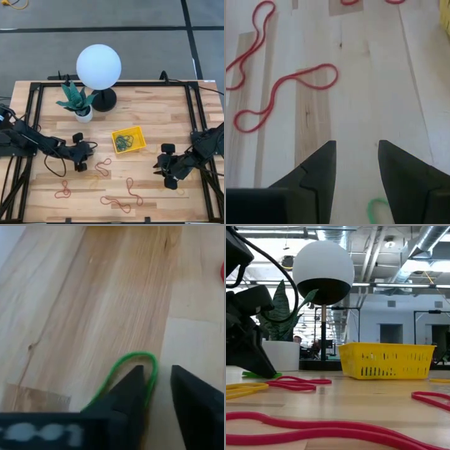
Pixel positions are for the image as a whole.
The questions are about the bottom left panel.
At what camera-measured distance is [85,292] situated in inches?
5.29

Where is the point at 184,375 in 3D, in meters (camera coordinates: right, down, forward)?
(0.033, 0.017, 0.088)

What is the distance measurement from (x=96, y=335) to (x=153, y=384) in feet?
0.14

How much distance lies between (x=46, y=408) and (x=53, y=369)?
0.067ft

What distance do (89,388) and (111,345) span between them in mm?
26

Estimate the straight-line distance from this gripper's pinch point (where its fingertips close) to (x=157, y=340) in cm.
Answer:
1.9

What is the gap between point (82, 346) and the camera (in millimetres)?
119

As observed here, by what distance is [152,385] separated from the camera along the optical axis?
4.01 inches

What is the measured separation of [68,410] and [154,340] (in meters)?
0.06

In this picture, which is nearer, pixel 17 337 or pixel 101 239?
pixel 17 337

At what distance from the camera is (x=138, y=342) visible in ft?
0.37

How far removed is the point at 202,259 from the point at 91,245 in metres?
0.08

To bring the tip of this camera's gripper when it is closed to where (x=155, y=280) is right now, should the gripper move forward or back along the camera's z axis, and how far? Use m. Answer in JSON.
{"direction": "forward", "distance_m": 0.021}

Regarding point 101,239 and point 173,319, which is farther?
point 101,239

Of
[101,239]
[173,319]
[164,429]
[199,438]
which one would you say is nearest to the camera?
[199,438]

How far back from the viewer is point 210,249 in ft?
0.42

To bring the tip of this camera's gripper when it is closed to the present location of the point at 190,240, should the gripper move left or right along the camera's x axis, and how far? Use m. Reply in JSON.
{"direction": "right", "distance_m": 0.029}

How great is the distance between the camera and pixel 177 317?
11.3 cm

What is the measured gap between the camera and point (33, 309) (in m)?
0.14

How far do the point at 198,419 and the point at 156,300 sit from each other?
0.08 metres

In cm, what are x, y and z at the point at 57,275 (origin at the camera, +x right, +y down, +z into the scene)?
(-3.7, -4.3, 14.4)

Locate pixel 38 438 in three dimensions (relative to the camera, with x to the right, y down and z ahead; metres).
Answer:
(-0.013, 0.018, 0.038)

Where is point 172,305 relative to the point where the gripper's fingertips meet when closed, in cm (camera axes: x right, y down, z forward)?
(1.0, -4.0, 1.1)

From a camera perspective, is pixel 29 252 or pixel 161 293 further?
pixel 29 252

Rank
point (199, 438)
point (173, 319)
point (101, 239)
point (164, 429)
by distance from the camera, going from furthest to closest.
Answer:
point (101, 239)
point (173, 319)
point (164, 429)
point (199, 438)

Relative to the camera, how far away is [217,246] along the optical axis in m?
0.13

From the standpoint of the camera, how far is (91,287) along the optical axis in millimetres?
135
